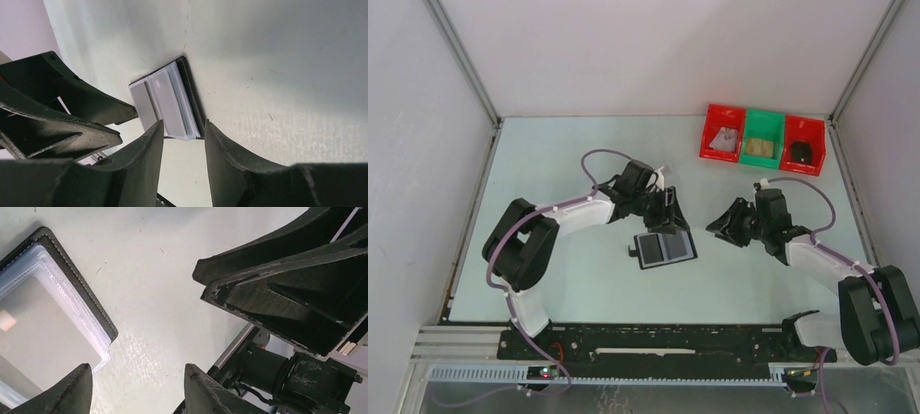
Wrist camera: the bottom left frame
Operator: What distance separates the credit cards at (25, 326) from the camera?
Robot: 0.181 m.
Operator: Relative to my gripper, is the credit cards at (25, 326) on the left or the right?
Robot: Left.
